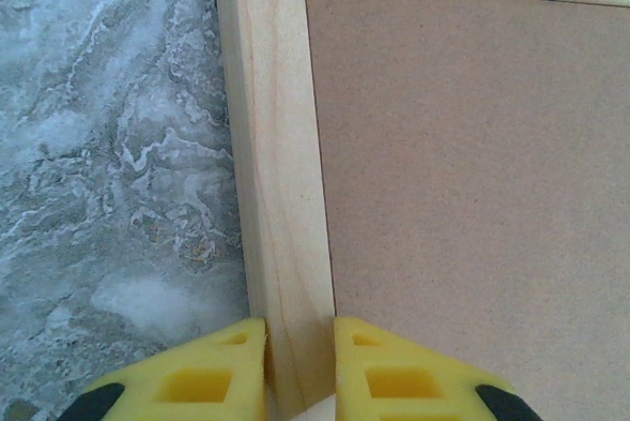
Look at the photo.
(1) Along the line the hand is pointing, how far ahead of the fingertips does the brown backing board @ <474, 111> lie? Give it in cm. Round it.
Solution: 5 cm
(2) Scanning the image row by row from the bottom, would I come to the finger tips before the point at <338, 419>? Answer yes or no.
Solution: No
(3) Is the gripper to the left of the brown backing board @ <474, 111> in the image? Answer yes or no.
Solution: Yes
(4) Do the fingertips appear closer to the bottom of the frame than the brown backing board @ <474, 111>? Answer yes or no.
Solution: Yes
